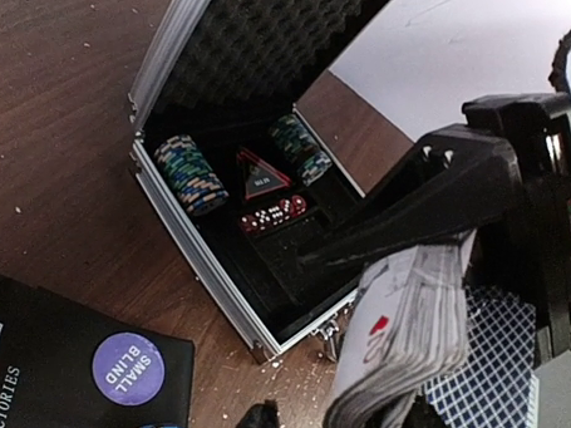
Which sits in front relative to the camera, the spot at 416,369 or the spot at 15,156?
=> the spot at 416,369
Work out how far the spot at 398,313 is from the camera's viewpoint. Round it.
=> roughly 9 cm
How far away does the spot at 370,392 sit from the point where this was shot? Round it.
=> roughly 8 cm
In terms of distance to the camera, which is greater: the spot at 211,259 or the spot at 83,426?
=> the spot at 211,259
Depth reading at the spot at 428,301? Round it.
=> roughly 9 cm
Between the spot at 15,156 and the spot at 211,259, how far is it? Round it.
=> roughly 19 cm
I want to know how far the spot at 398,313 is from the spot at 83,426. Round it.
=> roughly 22 cm
